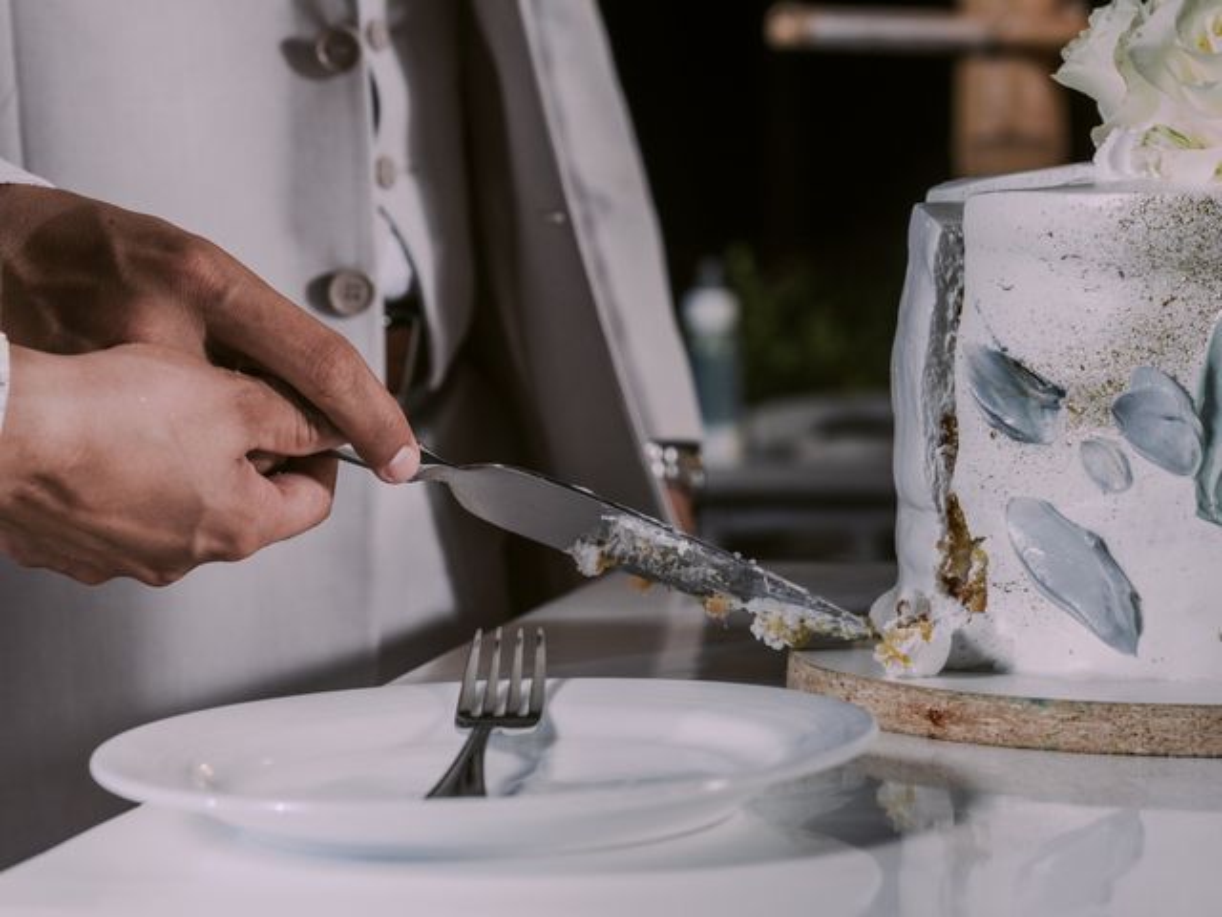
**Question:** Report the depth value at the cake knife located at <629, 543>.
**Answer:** Depth: 1034 mm.

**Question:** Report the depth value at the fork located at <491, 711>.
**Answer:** Depth: 910 mm.

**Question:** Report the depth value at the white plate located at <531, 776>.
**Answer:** Depth: 878 mm.

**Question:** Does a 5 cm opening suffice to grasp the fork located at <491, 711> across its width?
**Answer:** yes

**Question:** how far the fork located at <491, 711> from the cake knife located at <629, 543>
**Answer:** I'd say 143 mm.

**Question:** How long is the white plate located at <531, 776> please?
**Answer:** Roughly 249 mm.

